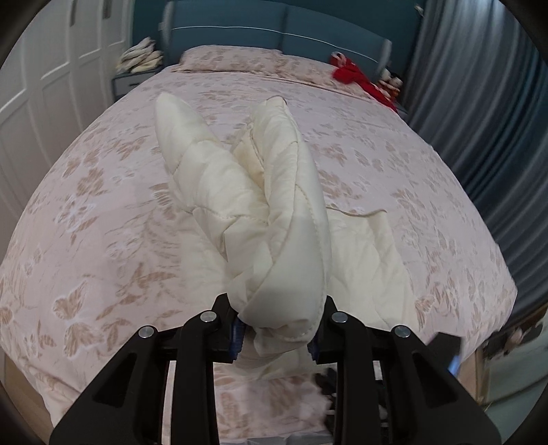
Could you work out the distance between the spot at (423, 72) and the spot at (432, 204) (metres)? 1.824 metres.
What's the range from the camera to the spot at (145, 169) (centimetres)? 42.7 centimetres.
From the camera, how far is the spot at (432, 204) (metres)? 0.570 metres.
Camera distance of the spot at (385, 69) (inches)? 56.3 inches.
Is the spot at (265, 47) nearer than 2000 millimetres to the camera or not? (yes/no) Yes.
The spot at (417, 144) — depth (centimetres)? 91.8 centimetres.
